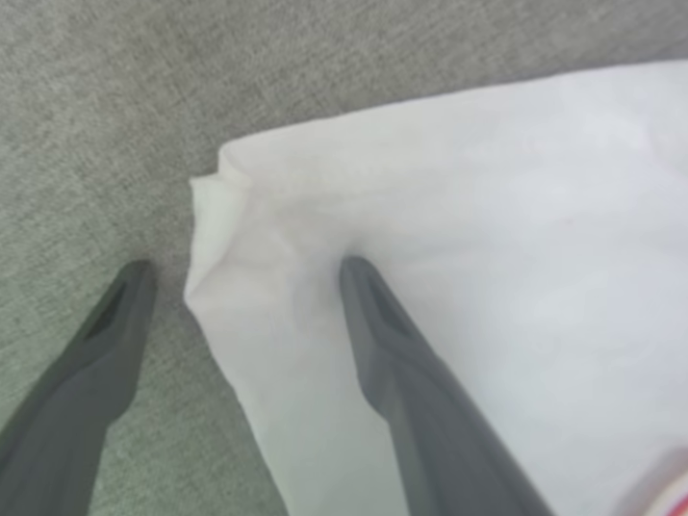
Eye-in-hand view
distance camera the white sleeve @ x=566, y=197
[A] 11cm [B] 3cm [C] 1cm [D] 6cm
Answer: [A] 11cm
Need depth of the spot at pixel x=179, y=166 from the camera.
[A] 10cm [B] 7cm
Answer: [A] 10cm
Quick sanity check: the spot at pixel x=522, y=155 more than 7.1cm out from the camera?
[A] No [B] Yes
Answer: [B] Yes
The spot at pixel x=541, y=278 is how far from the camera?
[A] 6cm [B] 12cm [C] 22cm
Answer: [B] 12cm
